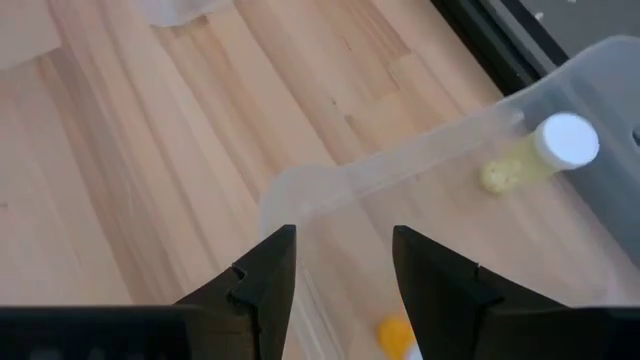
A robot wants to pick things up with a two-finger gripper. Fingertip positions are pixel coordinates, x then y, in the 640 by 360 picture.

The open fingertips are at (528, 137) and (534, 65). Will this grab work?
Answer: No

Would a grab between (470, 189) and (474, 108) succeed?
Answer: No

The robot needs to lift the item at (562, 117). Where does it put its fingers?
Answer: [[504, 120], [553, 198]]

